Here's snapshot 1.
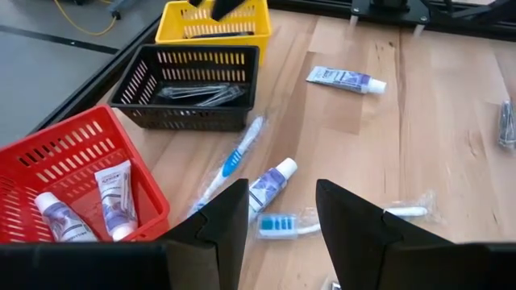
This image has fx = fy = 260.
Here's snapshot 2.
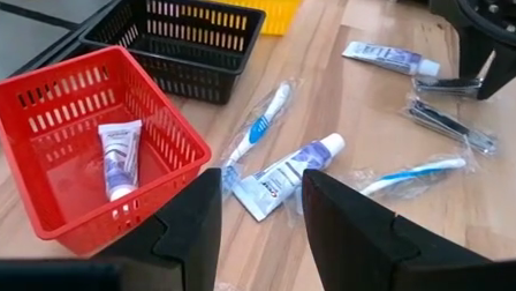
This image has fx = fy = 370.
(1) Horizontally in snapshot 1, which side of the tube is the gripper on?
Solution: right
